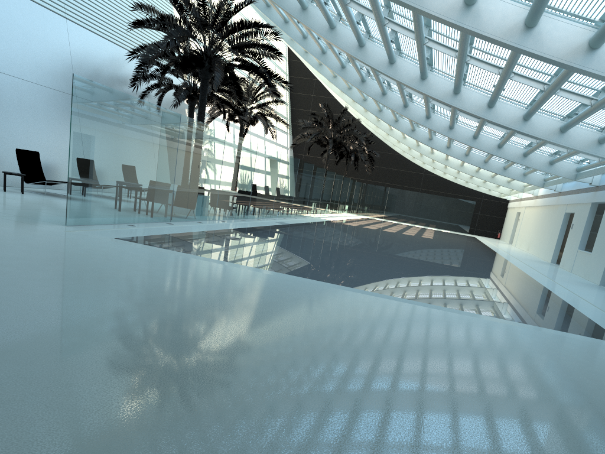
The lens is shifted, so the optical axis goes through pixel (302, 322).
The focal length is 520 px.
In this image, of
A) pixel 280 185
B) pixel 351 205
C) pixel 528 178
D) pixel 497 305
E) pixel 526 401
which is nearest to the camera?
pixel 526 401

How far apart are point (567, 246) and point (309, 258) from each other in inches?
570

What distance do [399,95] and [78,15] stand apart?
12.2 metres

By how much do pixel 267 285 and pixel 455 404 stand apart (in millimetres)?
3879

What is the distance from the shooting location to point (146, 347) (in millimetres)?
4041

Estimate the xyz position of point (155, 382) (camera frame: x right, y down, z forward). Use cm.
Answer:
(-98, 39, 342)

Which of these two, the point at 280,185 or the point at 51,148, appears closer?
the point at 51,148

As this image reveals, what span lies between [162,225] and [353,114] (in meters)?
35.2

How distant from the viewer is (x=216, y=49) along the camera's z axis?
14.9 metres

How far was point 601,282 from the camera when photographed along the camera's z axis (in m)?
16.1

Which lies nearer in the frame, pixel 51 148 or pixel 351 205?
pixel 51 148

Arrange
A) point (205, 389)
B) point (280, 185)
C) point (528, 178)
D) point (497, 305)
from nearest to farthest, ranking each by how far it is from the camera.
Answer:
point (205, 389)
point (497, 305)
point (280, 185)
point (528, 178)

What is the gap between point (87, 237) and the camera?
8.77m

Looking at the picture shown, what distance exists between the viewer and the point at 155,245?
9.40 meters

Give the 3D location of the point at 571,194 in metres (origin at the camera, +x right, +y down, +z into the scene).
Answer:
(11.62, -5.54, 22.28)

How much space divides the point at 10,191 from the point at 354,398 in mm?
13969

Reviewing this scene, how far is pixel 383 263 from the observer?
41.2 ft

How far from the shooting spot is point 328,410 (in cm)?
344

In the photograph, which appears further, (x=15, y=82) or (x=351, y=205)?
(x=351, y=205)

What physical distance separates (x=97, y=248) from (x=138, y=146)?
4.34 meters

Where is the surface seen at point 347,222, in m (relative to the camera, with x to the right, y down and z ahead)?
(2.57, -5.71, 29.34)

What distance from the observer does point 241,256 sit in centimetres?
990

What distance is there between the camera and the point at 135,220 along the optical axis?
38.5 feet
